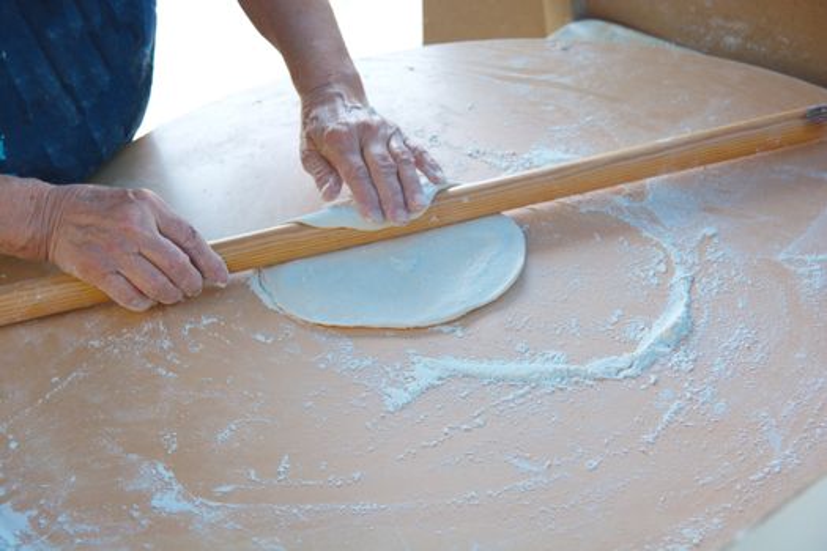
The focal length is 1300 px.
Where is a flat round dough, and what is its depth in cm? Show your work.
Location: (400, 279)
Edges: (265, 301), (523, 257)
Size in the image = √((523 − 265)² + (301 − 257)²) = 262 px
Physical size ≈ 23.0 cm
Depth = focal length × physical size / size in the image = 1300 × 23.0 / 262 = 114.1 cm
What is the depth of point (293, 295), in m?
1.136
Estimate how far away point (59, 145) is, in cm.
127.4
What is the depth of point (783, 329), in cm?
107.3
